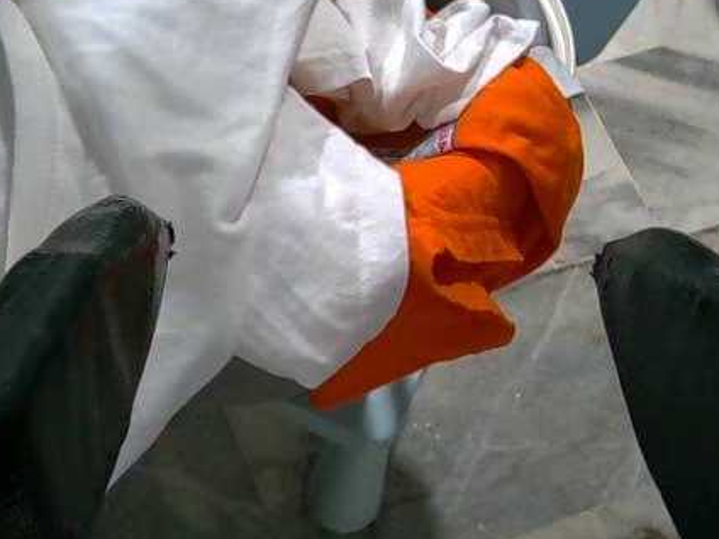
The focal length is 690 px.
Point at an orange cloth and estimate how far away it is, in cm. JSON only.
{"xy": [480, 222], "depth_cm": 28.9}
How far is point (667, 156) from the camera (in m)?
1.107
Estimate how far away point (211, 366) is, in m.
0.255
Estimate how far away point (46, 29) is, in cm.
25.7
